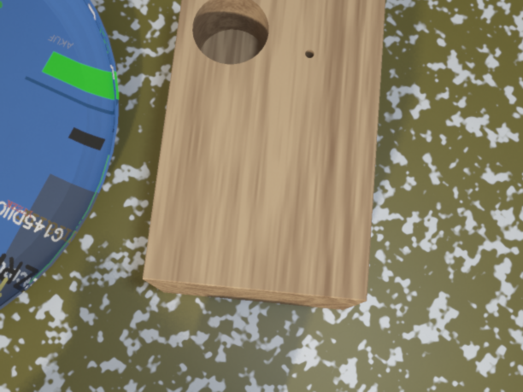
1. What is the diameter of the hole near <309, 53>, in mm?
4
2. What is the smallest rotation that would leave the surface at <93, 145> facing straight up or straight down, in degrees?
26
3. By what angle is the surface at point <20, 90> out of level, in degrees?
0
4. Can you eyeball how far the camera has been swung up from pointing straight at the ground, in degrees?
13
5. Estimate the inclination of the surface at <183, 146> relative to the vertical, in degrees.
90
